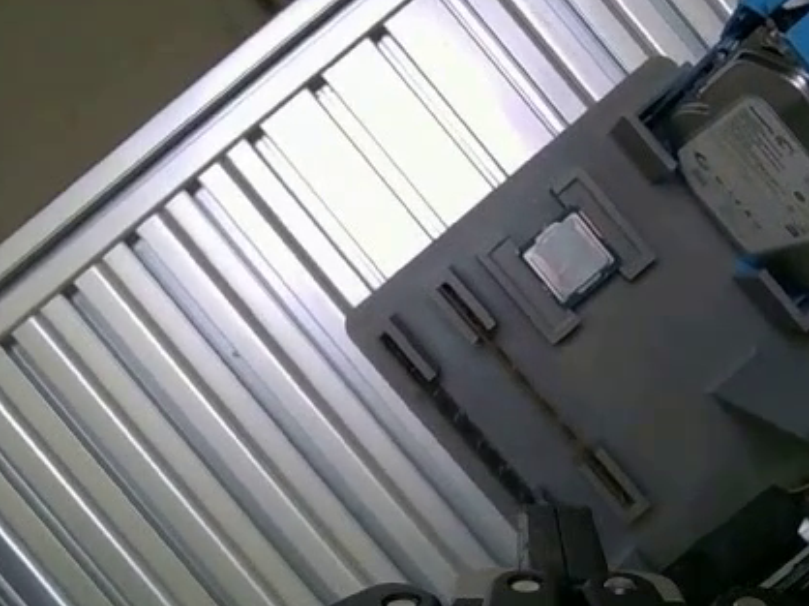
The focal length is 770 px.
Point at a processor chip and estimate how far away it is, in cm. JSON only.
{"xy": [569, 260], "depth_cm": 35.7}
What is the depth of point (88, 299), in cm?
37.3
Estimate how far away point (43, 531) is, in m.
0.373
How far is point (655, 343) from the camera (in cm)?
36.9
